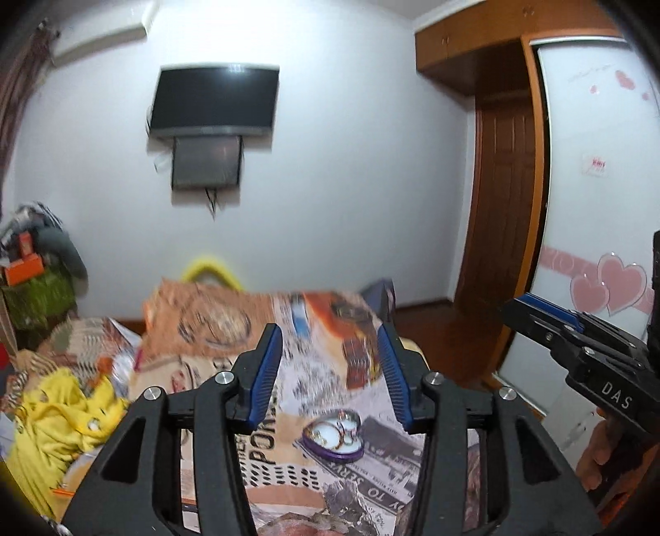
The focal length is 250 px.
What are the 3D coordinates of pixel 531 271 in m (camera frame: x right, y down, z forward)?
(0.983, 0.026, 0.954)

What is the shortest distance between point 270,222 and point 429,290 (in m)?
1.514

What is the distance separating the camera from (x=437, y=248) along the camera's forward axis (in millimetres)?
2052

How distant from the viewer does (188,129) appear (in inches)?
41.76

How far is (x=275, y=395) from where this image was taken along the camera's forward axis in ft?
1.405

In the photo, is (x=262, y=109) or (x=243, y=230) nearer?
(x=262, y=109)

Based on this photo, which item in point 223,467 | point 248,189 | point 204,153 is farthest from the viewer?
point 248,189

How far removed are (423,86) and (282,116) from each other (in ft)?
3.877

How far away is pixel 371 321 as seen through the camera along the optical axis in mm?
829

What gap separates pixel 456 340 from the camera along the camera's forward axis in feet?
5.661

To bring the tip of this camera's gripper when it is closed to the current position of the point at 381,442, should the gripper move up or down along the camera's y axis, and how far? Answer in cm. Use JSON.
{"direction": "down", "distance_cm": 26.0}

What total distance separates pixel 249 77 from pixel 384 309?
5.392 ft

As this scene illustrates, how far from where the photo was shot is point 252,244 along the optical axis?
146.6 centimetres

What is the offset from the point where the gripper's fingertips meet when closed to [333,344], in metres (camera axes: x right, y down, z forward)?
(0.009, 0.193, 0.576)

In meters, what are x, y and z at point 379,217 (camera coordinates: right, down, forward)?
(0.343, -0.337, 1.741)

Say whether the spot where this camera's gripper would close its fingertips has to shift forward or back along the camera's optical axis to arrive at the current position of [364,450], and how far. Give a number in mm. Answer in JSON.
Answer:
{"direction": "forward", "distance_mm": 197}

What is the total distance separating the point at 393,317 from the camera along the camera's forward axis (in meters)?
1.657

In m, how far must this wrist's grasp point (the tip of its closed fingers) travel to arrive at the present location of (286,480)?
0.293

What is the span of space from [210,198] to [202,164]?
0.686ft

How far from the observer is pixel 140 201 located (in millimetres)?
1117

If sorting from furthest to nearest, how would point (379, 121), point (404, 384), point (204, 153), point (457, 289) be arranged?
point (457, 289) → point (379, 121) → point (204, 153) → point (404, 384)

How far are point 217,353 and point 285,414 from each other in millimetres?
286

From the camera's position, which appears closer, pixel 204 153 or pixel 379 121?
pixel 204 153

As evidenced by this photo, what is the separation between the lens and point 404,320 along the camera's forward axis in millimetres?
2018

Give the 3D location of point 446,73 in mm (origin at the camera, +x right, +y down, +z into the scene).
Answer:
(884, -1478, 1374)

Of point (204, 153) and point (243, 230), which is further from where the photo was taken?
point (243, 230)

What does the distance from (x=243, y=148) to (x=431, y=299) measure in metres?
1.986
